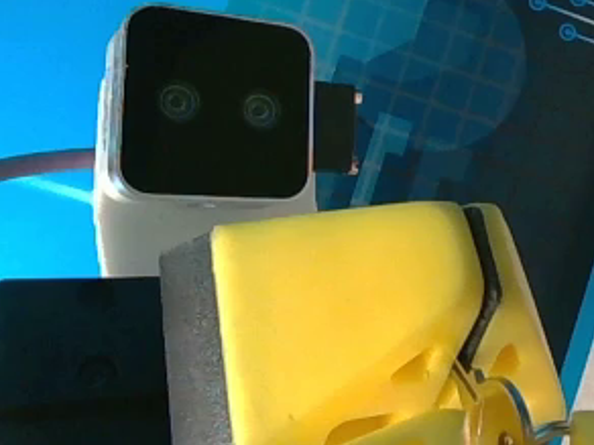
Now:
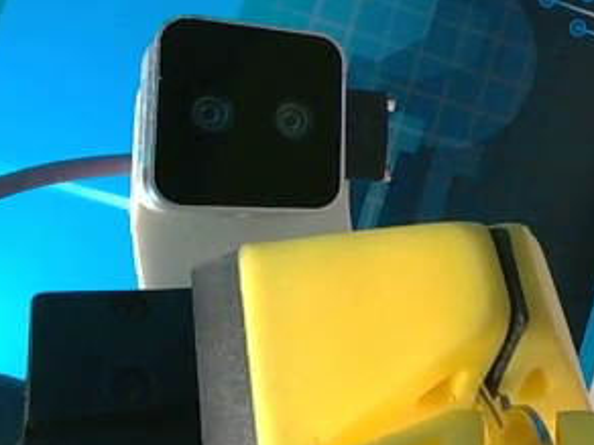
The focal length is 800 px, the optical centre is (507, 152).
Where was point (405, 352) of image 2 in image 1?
moved
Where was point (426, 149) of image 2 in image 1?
[413, 152]
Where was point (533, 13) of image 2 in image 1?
[523, 16]
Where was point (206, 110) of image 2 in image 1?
moved
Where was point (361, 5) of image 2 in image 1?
[349, 5]
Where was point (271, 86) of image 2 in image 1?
moved
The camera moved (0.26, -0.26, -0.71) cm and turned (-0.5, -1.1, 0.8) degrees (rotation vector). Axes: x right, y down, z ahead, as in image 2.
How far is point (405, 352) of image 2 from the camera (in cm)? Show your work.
Match in image 1: it moved, so can't triangulate
Depth ≈ 9.7 cm
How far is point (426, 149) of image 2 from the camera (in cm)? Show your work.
Match in image 1: (413, 152)
Lens distortion: small
With the camera's turn undone = (413, 152) rotated by (0.5, 1.1, -0.8) degrees = (428, 146)
Disparity in y = 146 - 149 = -3 px, too small to triangulate
Depth ≈ 77.7 cm
